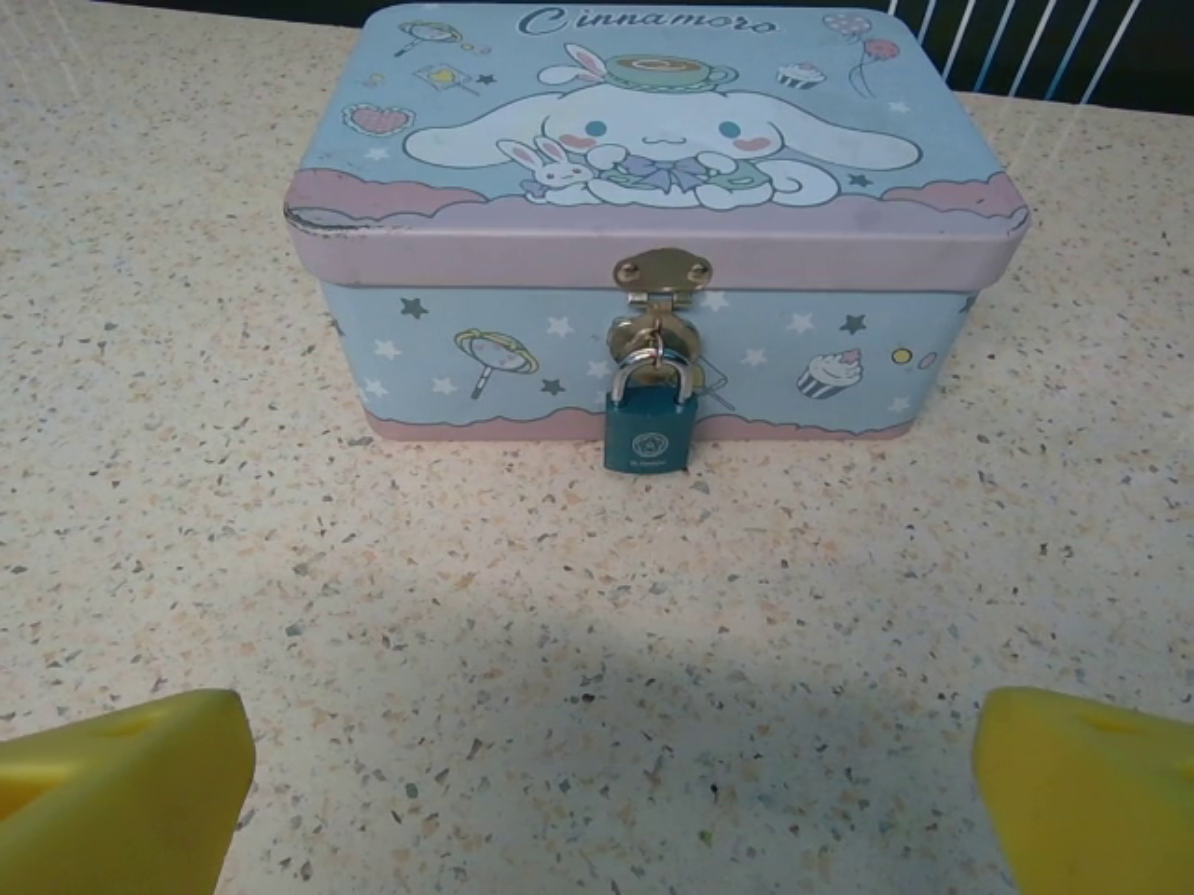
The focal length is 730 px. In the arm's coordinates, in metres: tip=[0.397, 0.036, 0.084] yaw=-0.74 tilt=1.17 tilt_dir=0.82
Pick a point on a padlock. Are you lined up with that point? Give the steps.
Padlock: pixel (648, 418)
Spot straight below the gripper: (597, 858)
Gap right in the picture ≈ 0.012 m
Gap up in the picture ≈ 0.099 m
Picture right, in the arm's axes = (cos(yaw), sin(yaw)) = (cos(-0.74), sin(-0.74)) = (0.738, -0.674)
Picture up, in the arm's axes = (-sin(yaw), cos(yaw)) = (0.674, 0.738)
Move = gap right × picture right + gap up × picture up = 0.012 × (0.738, -0.674) + 0.099 × (0.674, 0.738) = (0.076, 0.065) m
New position = tip + move = (0.397, 0.036) + (0.076, 0.065) = (0.473, 0.101) m
Length of the move = √(0.076² + 0.065²) = 0.100 m
Lined up (within 0.02 m)? 0.100 ≥ 0.02, so no
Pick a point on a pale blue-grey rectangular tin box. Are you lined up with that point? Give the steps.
Pale blue-grey rectangular tin box: pixel (504, 150)
Spot straight below the gripper: (597, 858)
Gap right in the picture ≈ -0.025 m
Gap up in the picture ≈ 0.141 m
Picture right, in the arm's axes = (cos(yaw), sin(yaw)) = (cos(-0.74), sin(-0.74)) = (0.738, -0.674)
Picture up, in the arm's axes = (-sin(yaw), cos(yaw)) = (0.674, 0.738)
Move = gap right × picture right + gap up × picture up = -0.025 × (0.738, -0.674) + 0.141 × (0.674, 0.738) = (0.077, 0.121) m
New position = tip + move = (0.397, 0.036) + (0.077, 0.121) = (0.474, 0.157) m
Length of the move = √(0.077² + 0.121²) = 0.143 m
Lined up (within 0.02 m)? 0.143 ≥ 0.02, so no
